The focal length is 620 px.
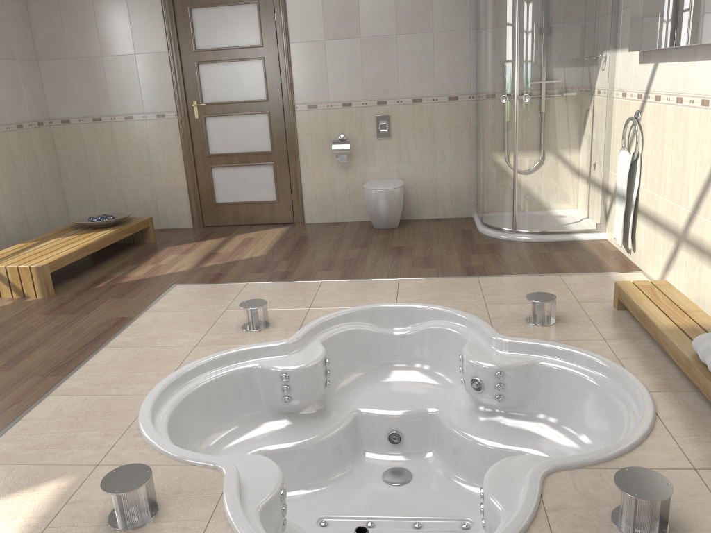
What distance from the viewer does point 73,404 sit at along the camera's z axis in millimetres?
2614

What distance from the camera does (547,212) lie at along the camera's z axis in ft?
15.0

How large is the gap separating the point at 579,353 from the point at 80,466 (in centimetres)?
208

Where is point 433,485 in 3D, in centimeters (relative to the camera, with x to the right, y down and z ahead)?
(37, 105, 295)

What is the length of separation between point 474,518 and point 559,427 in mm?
569

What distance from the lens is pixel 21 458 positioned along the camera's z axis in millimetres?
2243

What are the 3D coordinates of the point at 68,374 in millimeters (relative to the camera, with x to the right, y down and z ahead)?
(-1351, 508, 2898)

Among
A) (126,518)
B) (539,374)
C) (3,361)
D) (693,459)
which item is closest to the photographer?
(126,518)

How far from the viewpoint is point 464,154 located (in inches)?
211

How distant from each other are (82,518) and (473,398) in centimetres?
177

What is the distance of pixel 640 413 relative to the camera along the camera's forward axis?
2261 mm

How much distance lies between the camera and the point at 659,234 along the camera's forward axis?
353 centimetres

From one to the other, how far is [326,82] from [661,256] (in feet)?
10.1

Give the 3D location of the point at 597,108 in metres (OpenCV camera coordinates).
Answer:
(1.70, -1.11, 4.31)

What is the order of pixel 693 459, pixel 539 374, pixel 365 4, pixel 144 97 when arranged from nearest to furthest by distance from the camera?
pixel 693 459 → pixel 539 374 → pixel 365 4 → pixel 144 97

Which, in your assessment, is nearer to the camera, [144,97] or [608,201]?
[608,201]

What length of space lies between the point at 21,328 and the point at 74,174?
2.65 metres

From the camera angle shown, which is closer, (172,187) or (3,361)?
(3,361)

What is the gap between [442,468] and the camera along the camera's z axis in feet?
10.0

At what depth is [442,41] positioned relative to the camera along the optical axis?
201 inches

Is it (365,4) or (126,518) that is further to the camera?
(365,4)

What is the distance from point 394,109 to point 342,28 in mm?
794

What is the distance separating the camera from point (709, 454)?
2.01 m
